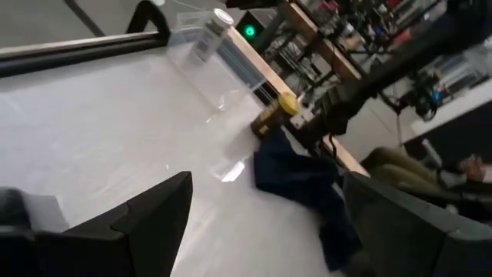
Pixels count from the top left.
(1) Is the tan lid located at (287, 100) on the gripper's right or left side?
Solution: Right for the tan lid located at (287, 100).
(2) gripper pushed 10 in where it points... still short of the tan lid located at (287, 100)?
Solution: yes
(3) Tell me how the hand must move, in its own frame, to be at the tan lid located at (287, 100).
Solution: You'd move 2.6 in right, 1.4 in down and 14.9 in forward.
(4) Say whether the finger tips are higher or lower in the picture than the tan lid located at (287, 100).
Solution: In the picture, the finger tips appear lower than the tan lid located at (287, 100).
